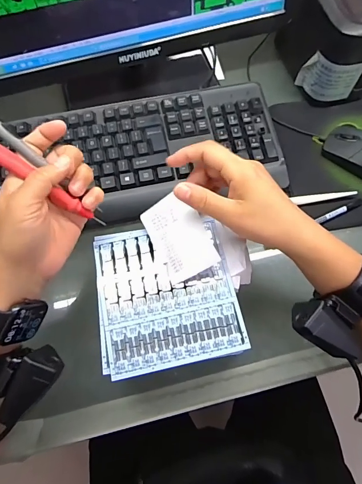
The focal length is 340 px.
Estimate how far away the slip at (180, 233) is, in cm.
34.0
